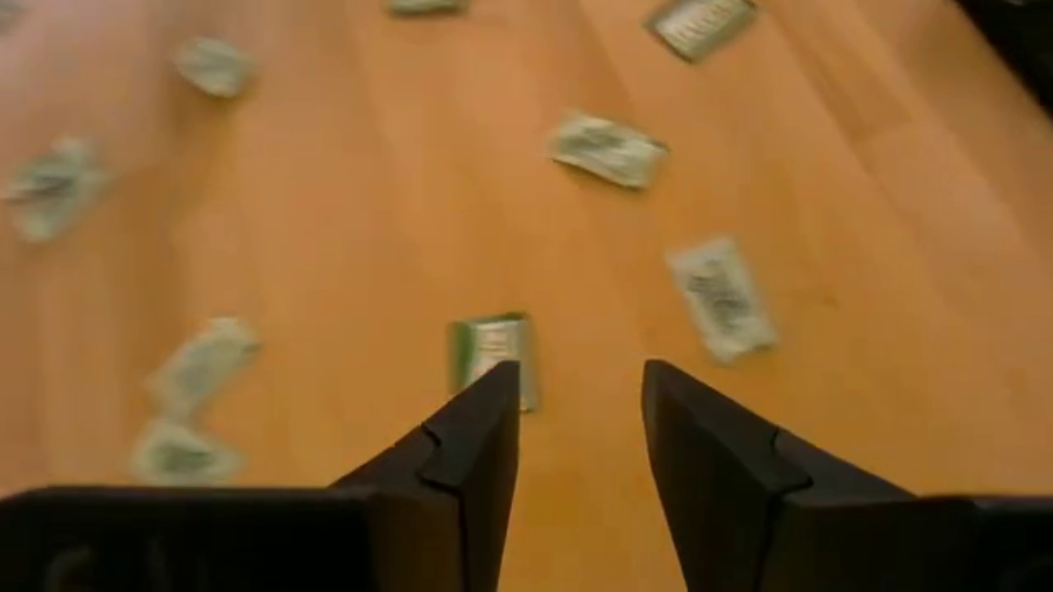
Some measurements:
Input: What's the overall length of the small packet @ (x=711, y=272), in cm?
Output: About 5.7 centimetres, I think.
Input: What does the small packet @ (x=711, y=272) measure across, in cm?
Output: Approximately 3.2 centimetres.
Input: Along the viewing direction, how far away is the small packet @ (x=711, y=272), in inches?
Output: Roughly 10.5 inches.
